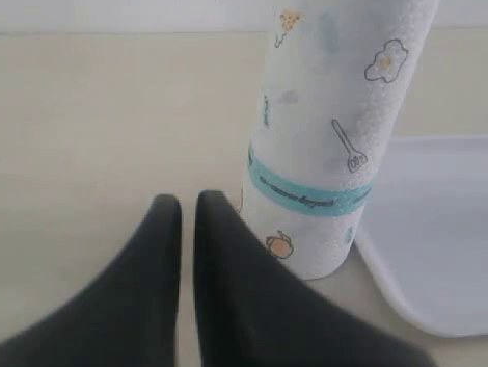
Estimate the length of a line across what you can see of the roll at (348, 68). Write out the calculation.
True size ≈ 7.5 cm
Opposite edges: (272, 41), (406, 90)
Apparent size = √((406 − 272)² + (90 − 41)²) = 143 px
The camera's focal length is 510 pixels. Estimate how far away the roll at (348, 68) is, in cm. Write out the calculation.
Distance from the camera = focal length × true size / apparent size = 510 × 7.5 / 143 = 26.7 cm
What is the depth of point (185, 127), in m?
0.50
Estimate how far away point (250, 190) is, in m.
0.33
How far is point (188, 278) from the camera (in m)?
0.12
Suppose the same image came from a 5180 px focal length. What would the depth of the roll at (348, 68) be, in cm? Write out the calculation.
Distance from the camera = focal length × true size / apparent size = 5180 × 7.5 / 143 = 271.7 cm
